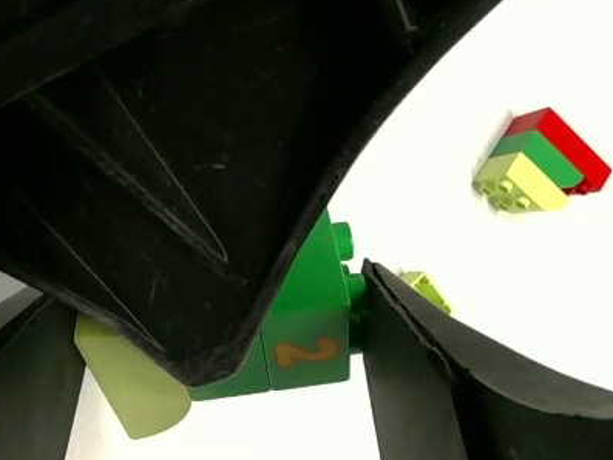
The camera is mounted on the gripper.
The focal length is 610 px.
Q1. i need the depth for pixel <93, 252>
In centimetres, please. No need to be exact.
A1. roughly 9 centimetres

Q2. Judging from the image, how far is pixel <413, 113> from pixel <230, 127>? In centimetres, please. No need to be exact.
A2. roughly 33 centimetres

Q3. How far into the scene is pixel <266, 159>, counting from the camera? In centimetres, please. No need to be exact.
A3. roughly 9 centimetres

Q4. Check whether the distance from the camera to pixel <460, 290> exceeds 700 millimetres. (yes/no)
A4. no

